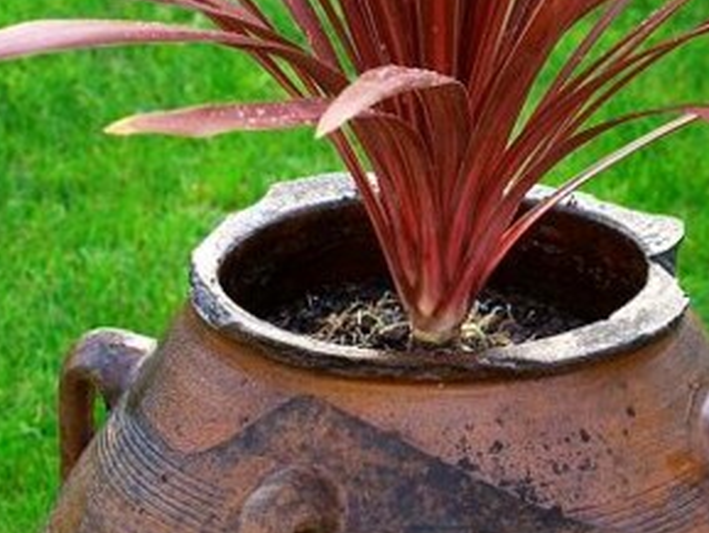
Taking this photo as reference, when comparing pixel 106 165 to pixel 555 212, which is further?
pixel 106 165

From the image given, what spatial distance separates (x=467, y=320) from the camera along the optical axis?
193 centimetres

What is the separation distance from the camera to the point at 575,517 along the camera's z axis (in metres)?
1.68

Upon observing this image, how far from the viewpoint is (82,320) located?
3468 millimetres

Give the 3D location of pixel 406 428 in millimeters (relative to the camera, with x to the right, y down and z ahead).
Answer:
(38, 121, 1679)

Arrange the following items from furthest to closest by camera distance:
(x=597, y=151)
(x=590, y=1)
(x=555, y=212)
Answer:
1. (x=597, y=151)
2. (x=555, y=212)
3. (x=590, y=1)

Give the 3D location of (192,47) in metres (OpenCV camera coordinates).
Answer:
(-0.30, -0.41, 4.18)

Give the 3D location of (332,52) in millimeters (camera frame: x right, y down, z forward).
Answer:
(-18, -171, 1800)

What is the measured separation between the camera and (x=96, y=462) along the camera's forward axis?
1.87 metres

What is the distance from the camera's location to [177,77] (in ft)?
13.5

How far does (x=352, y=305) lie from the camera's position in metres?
2.01

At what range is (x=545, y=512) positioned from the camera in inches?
65.8

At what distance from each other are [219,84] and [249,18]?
2.37 metres

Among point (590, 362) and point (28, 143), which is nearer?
point (590, 362)

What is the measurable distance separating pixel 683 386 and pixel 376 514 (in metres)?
0.28

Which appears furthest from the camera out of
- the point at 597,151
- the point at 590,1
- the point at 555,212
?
the point at 597,151

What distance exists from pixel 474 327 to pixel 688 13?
2.58 m

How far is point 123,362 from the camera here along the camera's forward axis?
6.52 ft

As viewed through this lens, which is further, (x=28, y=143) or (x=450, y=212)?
(x=28, y=143)

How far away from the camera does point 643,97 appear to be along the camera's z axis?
407 centimetres

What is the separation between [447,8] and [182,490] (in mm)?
422

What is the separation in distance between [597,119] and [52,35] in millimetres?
2700

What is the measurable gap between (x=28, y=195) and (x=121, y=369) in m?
1.86
